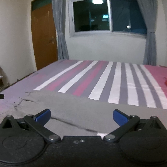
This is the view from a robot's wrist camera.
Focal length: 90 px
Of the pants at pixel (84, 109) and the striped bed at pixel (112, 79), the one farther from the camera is the striped bed.
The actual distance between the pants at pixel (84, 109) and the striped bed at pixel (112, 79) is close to 364 mm.
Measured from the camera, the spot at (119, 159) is 34 mm away.
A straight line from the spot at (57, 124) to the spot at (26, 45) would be 2536 mm long.
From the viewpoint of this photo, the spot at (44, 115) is 108 mm away.
